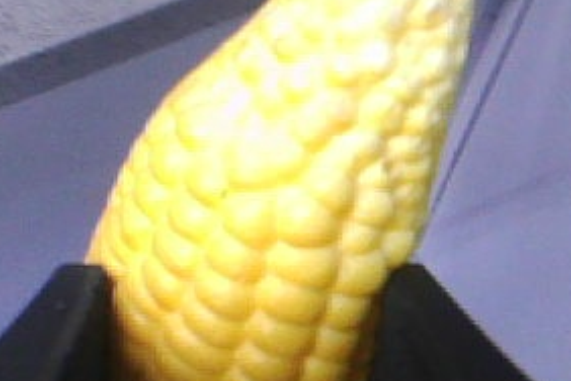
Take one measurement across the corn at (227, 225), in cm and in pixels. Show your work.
Actual size ≈ 3.4 cm
Endpoints: (111, 193), (388, 271)
Size in the image = √((388 - 111)² + (271 - 193)²) = 288 px
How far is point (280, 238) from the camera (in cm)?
10.3
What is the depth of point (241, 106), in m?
0.107
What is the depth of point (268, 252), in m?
0.104
